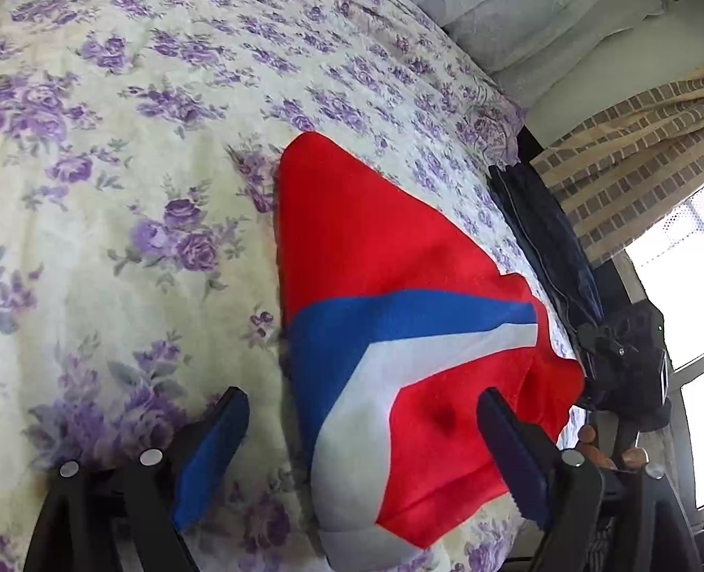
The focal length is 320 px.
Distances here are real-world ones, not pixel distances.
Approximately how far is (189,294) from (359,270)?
65mm

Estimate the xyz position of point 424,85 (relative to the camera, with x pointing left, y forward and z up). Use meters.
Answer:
(-0.154, 0.603, 0.447)

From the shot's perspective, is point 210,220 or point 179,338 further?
point 210,220

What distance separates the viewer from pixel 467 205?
1.316 feet

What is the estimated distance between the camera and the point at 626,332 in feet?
0.77

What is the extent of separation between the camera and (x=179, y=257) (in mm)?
111

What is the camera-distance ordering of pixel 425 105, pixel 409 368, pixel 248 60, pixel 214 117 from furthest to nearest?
1. pixel 425 105
2. pixel 248 60
3. pixel 214 117
4. pixel 409 368

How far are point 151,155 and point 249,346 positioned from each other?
0.342 ft

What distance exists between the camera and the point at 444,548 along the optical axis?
11.2 cm

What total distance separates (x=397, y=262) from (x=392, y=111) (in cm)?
34.7

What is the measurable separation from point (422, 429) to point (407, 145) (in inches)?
12.68

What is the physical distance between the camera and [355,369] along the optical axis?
0.325ft

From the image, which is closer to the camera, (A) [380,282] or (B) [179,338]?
(B) [179,338]

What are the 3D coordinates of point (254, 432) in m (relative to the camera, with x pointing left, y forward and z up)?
(0.033, 0.097, -0.049)

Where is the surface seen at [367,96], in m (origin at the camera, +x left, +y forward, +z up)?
(-0.017, 0.355, 0.240)

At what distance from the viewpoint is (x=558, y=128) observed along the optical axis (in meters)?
0.82

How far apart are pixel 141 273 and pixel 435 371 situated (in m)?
0.12

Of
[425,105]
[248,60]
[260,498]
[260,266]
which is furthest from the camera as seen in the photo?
[425,105]

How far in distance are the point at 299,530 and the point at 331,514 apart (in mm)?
15

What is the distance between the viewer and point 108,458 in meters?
0.06

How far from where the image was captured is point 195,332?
10.1 cm

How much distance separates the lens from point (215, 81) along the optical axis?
0.18m

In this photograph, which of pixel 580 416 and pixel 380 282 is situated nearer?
pixel 380 282
